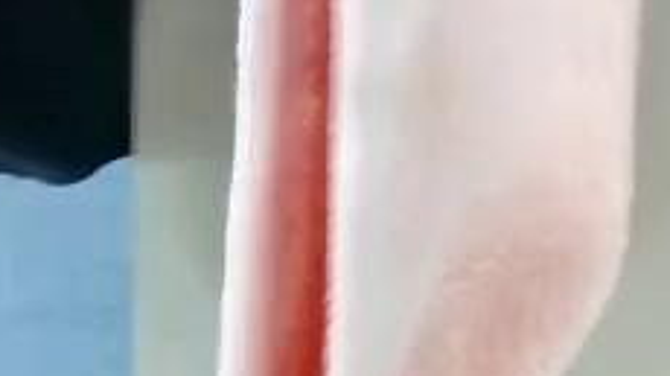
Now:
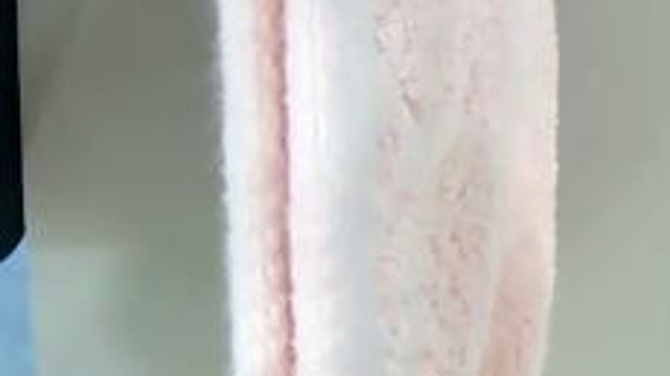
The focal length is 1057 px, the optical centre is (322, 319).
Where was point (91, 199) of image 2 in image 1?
[196, 169]
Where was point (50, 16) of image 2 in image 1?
[169, 3]
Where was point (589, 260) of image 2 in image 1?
[639, 242]
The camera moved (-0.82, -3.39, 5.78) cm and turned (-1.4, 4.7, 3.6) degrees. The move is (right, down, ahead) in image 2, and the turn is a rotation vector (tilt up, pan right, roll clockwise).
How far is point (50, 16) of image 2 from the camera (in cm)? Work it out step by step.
Match in image 1: (169, 3)
Lens distortion: too large to triangulate
Depth ≈ 54.3 cm
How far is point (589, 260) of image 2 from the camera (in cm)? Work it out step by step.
Match in image 1: (639, 242)
Lens distortion: too large to triangulate
Depth ≈ 48.3 cm
